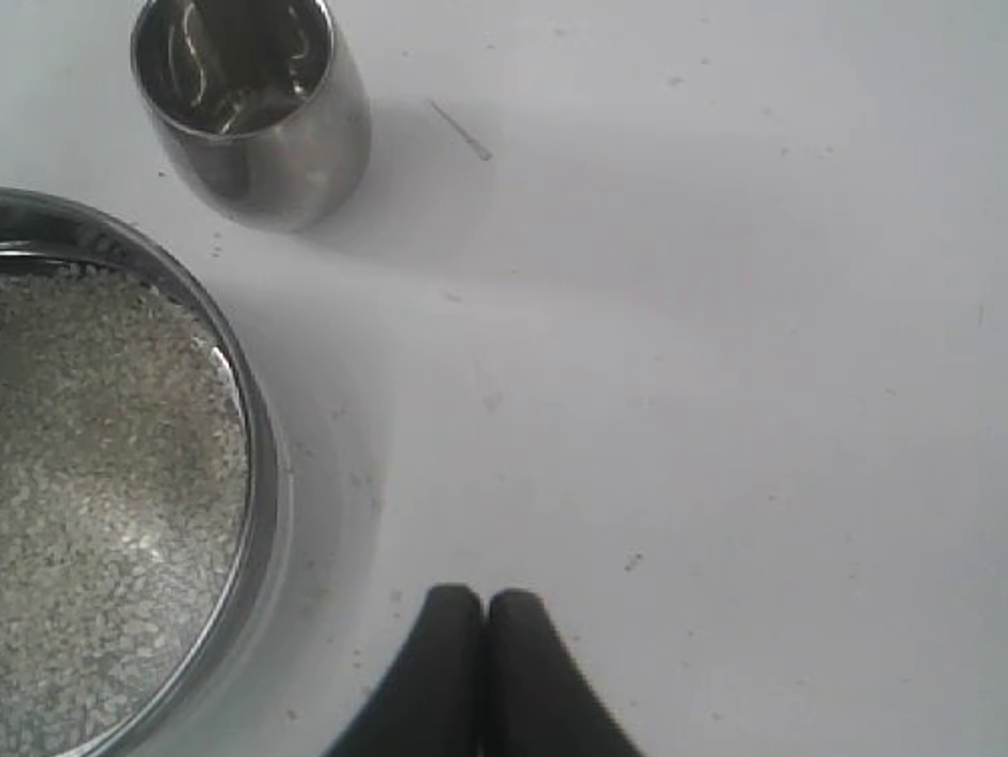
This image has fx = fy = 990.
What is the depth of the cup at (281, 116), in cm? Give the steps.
Real size ≈ 8.5 cm
Endpoints: (151, 116), (370, 116)
Size in the image = 370 - 151 = 219 px
Depth = focal length · real size / size in the image = 990 · 8.5 / 219 = 38.4 cm
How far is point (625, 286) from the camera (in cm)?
40.4
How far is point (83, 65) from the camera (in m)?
0.450
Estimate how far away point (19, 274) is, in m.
0.415
